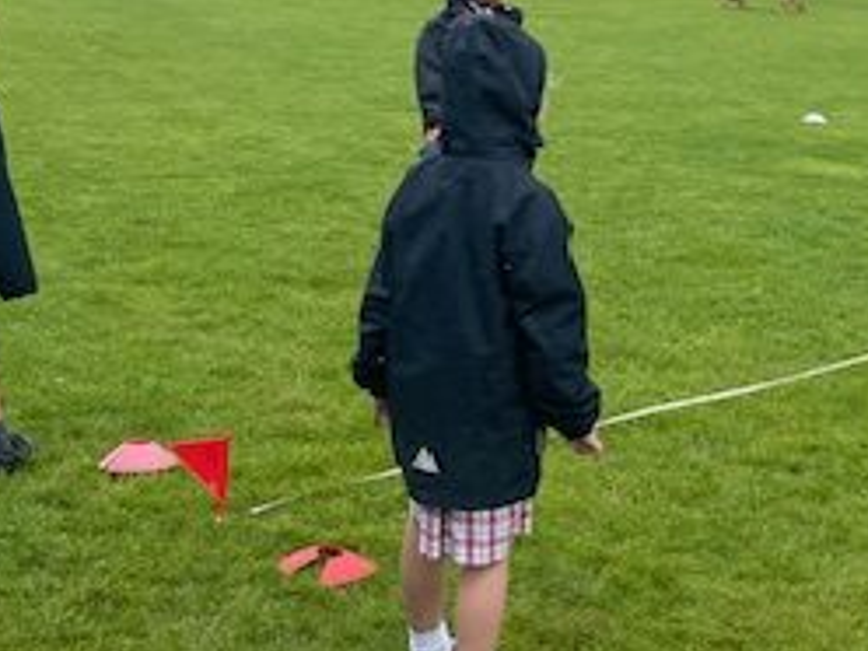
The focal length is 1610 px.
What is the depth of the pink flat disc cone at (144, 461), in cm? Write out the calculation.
Endpoints: (100, 460), (178, 458)
Actual size ≈ 32.4 cm
Apparent size = sqrt((178 - 100)^2 + (460 - 458)^2) = 78 px
Depth = focal length * actual size / apparent size = 1610 * 32.4 / 78 = 668.8 cm
